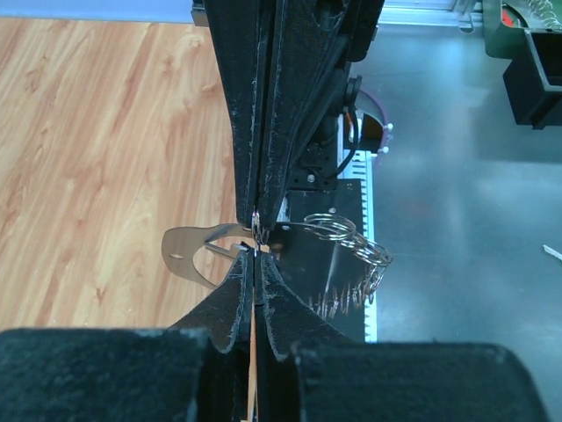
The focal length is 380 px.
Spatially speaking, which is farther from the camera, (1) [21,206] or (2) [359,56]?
(1) [21,206]

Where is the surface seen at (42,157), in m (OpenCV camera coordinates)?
(-0.357, -0.080, 0.543)

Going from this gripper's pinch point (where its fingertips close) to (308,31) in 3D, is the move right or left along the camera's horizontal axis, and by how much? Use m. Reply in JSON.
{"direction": "right", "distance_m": 0.019}

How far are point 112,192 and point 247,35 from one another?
0.467m

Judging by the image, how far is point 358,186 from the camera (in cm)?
52.6

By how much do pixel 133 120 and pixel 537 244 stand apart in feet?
1.928

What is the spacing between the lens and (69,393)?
0.029m

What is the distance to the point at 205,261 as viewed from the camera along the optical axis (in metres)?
0.477

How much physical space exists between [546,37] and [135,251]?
646mm

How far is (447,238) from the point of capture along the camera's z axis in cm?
49.5

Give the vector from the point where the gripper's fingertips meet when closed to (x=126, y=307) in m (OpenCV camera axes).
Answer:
(-0.176, 0.098, 0.298)

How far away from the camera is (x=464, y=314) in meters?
0.451

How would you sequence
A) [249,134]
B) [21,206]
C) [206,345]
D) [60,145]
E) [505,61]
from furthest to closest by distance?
1. [505,61]
2. [60,145]
3. [21,206]
4. [249,134]
5. [206,345]

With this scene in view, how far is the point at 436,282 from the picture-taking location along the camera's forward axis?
0.468 metres

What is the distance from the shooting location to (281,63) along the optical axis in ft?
0.371

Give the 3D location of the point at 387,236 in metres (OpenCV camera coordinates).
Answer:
(0.135, 0.033, 0.493)

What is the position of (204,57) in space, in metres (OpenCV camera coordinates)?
(-0.132, -0.262, 0.642)

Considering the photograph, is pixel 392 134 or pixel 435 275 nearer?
pixel 435 275

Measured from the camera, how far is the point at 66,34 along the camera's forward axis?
0.667 metres

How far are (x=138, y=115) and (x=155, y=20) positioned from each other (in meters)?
0.227

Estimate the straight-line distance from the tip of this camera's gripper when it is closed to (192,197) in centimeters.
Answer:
38.7

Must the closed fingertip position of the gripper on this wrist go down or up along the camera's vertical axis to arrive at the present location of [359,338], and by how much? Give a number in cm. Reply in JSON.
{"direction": "down", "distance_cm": 12.5}

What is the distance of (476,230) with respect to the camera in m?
0.501

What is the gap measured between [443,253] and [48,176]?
1.808 ft

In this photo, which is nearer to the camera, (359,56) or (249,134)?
(249,134)

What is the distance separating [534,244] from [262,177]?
0.487 metres

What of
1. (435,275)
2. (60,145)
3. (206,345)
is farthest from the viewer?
(60,145)
